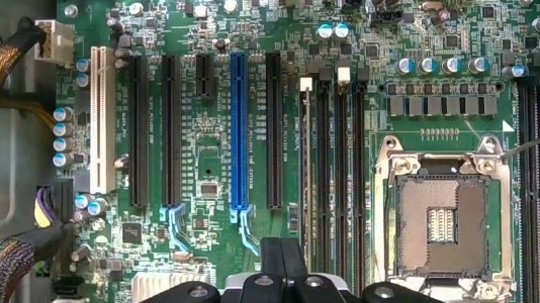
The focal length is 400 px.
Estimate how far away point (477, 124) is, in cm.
22.7
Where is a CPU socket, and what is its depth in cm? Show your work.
Location: (442, 223)
Opposite edges: (372, 219), (511, 219)
Span in the image = 511 - 372 = 139 px
Physical span: about 7.8 cm
Depth = focal length * physical span / span in the image = 400 * 7.8 / 139 = 22.4 cm
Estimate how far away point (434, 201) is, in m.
0.226
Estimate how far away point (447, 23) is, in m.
0.230
